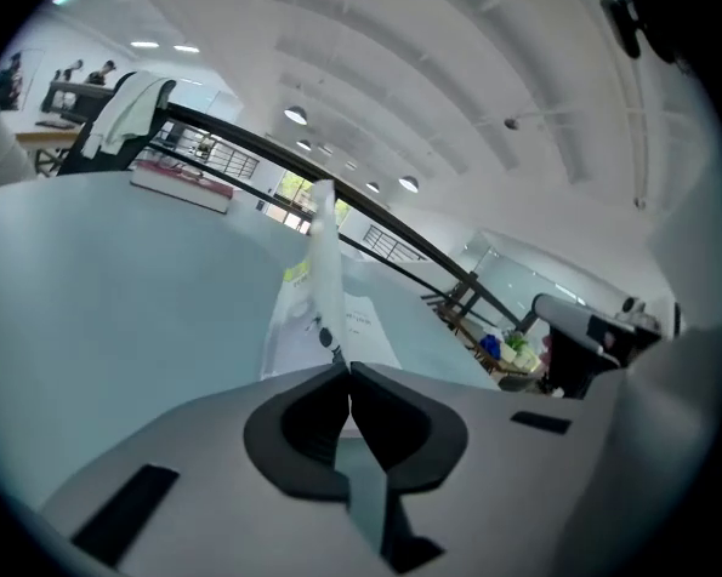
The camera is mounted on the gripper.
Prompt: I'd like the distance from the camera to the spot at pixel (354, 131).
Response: 4.40 meters

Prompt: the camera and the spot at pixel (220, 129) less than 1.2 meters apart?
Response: yes

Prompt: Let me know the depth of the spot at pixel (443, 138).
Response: 3.33 meters

